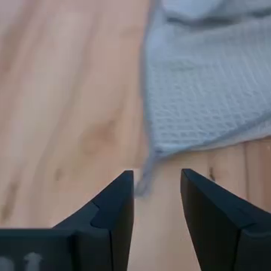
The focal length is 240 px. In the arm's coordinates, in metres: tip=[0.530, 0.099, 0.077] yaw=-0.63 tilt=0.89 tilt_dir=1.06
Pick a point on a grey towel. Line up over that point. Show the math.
Grey towel: pixel (251, 83)
Where the gripper would land: (163, 216)
Offset right in the picture ~ 0.082 m
Offset up in the picture ~ 0.107 m
Picture right, in the arm's axes = (cos(yaw), sin(yaw)) = (cos(-0.63), sin(-0.63)) = (0.808, -0.589)
Picture up, in the arm's axes = (-sin(yaw), cos(yaw)) = (0.589, 0.808)
Move = offset right * picture right + offset up * picture up = 0.082 * (0.808, -0.589) + 0.107 * (0.589, 0.808) = (0.129, 0.038) m
New position = tip + move = (0.530, 0.099) + (0.129, 0.038) = (0.659, 0.137) m
Length of the move = sqrt(0.129**2 + 0.038**2) = 0.134 m
Lined up to begin with (within 0.02 m)? 0.134 >= 0.02, so no
